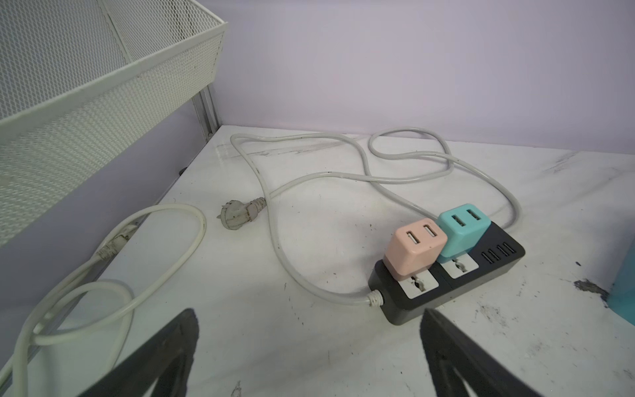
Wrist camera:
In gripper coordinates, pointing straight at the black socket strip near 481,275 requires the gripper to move down.
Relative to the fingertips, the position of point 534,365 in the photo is lower.
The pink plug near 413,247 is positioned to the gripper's right.
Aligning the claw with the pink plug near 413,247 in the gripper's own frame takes 8.3cm to the right and 2.7cm down.
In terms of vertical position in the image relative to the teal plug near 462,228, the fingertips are further down.
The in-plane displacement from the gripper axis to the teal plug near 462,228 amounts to 13.2cm to the right and 2.2cm down.
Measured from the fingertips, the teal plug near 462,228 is 16.5cm away.
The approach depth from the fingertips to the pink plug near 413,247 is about 8.0cm.
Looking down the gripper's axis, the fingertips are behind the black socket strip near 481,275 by 9.5cm.
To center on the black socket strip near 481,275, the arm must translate right.
